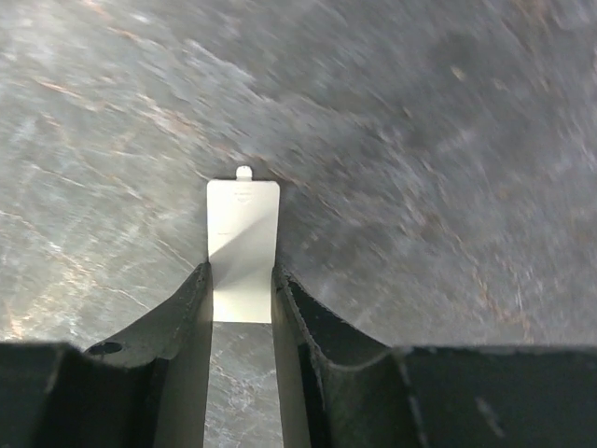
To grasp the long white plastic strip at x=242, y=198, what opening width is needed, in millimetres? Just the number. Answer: 24
